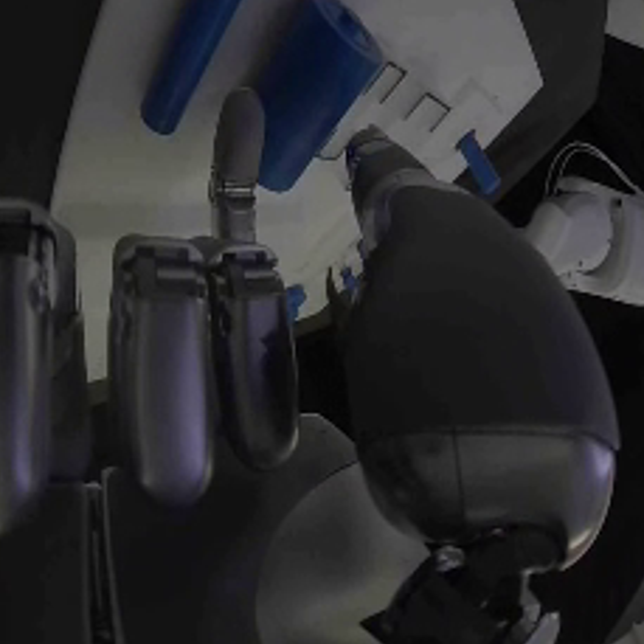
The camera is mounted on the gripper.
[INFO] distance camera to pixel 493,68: 229 mm
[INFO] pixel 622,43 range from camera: 983 mm
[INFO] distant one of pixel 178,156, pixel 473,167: Pixel 473,167
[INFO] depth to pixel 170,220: 173 mm
